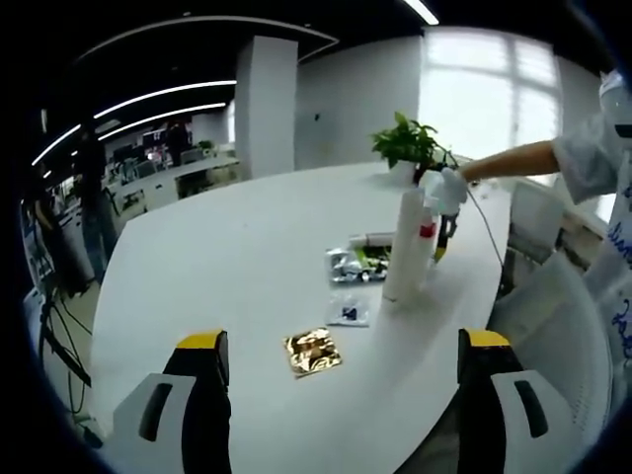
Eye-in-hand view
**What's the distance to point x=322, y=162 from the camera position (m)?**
~3.123 m

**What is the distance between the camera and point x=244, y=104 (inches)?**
~82.1 in

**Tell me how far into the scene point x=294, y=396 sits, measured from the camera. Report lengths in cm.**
~18.5 cm

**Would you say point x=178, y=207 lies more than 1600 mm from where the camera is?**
no

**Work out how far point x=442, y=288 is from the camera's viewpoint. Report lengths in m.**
~0.346 m

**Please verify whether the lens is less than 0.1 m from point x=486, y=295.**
no

